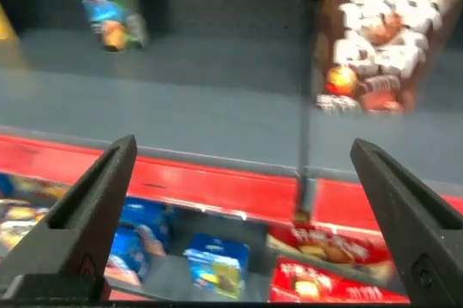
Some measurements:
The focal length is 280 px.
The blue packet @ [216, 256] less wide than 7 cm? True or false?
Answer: False
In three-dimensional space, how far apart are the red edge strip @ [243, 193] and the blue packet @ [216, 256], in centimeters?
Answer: Roughly 25.4 cm.
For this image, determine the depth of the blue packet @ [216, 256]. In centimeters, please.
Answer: Roughly 46.1 cm from the viewpoint.
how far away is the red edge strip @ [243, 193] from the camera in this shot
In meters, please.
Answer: Looks like 0.247 m.
